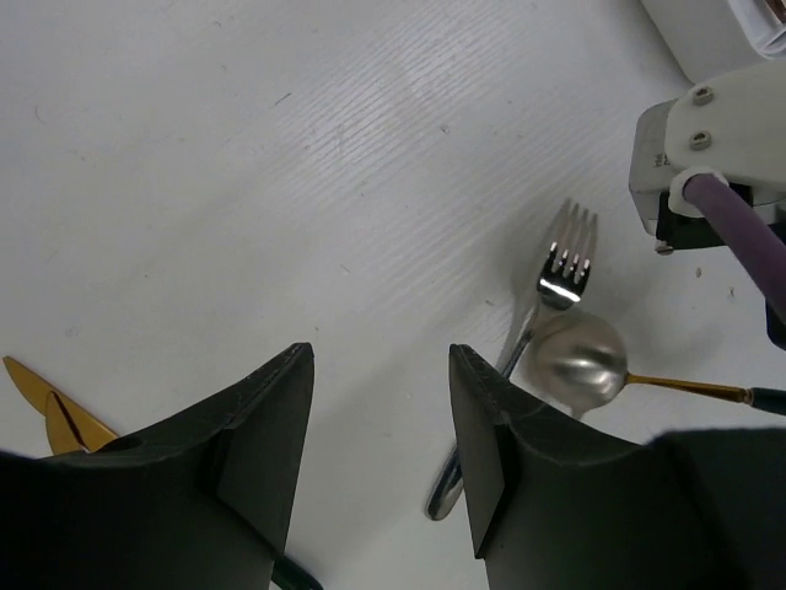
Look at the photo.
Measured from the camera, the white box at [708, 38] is 9.4 in away.
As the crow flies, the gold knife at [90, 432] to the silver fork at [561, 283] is 9.8 in.
